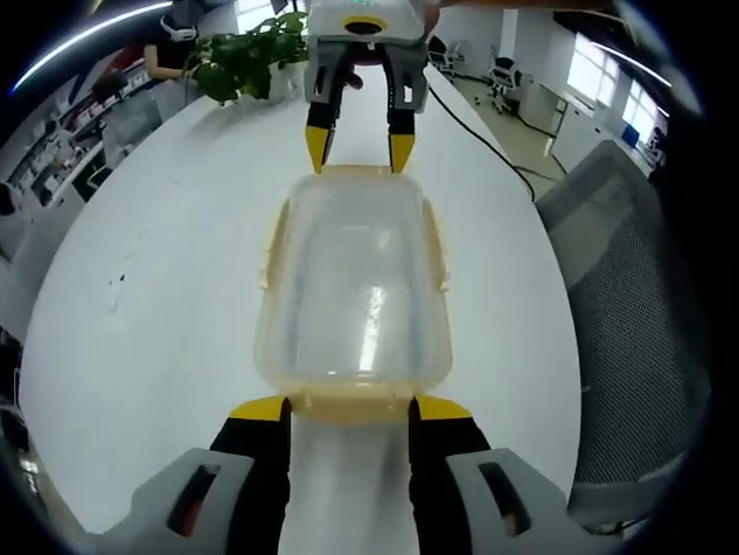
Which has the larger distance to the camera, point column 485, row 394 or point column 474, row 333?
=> point column 474, row 333
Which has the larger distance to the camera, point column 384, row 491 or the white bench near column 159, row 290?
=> white bench near column 159, row 290
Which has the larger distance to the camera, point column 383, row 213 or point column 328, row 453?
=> point column 383, row 213
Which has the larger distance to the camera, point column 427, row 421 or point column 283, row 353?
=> point column 283, row 353
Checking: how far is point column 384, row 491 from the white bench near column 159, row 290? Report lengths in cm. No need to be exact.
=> 32
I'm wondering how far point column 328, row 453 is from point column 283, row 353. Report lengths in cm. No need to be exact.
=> 9
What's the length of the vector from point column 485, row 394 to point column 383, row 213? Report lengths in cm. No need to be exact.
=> 19
